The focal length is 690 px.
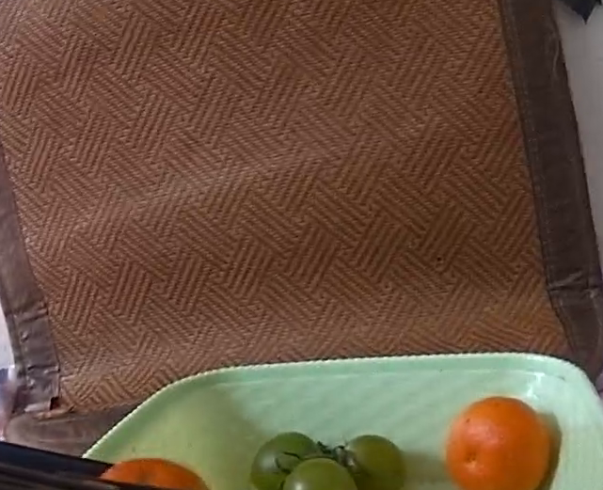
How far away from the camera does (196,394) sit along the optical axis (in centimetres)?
28.9

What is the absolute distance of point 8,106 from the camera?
423 mm

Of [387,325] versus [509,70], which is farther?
[387,325]

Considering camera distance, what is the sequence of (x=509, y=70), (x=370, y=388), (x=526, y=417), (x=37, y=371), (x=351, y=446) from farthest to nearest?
(x=37, y=371)
(x=509, y=70)
(x=370, y=388)
(x=351, y=446)
(x=526, y=417)

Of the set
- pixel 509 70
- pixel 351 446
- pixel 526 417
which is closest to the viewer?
pixel 526 417

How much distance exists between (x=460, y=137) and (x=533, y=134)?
0.042 meters

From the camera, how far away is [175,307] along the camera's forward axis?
43.4 cm

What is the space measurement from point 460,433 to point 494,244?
6.94 inches

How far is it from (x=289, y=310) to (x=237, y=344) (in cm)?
3.8

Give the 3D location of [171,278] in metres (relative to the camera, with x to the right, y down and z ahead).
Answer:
(-0.080, 0.019, 0.430)

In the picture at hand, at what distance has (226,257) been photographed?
421mm

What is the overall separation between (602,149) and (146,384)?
0.316m

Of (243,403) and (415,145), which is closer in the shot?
(243,403)

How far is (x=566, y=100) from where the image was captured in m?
0.380

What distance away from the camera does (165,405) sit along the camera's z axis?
27.7cm

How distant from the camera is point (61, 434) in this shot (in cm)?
37.5

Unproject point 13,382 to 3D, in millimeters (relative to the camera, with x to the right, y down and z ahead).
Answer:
(-201, 87, 450)

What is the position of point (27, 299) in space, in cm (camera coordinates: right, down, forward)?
(-18.6, 3.1, 44.9)

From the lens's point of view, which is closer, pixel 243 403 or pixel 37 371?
pixel 243 403

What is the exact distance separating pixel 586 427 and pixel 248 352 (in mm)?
244

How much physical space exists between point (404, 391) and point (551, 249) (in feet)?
0.553

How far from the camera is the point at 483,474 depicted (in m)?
0.233

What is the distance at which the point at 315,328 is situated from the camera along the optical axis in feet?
1.374
